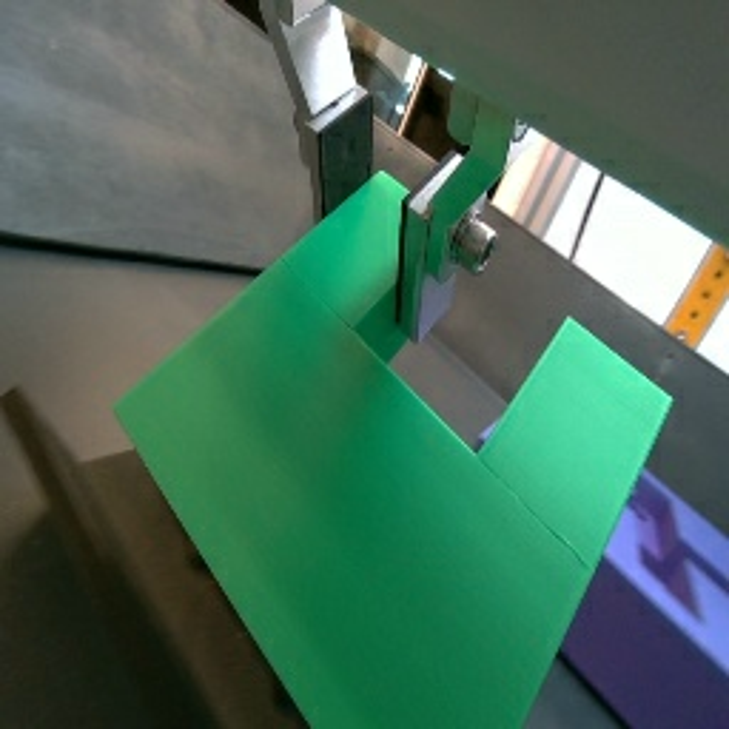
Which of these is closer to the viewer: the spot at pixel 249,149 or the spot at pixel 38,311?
spot at pixel 38,311
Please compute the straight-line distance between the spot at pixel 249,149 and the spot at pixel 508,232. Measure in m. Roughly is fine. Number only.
0.32
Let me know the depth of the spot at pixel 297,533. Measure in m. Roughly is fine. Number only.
0.09
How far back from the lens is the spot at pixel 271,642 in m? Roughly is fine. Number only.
0.08
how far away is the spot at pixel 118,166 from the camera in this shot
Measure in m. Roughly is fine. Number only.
0.31
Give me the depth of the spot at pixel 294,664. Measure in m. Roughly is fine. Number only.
0.08
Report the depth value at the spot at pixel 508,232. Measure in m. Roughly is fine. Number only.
0.55
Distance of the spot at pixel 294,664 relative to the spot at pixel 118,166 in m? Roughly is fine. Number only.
0.31
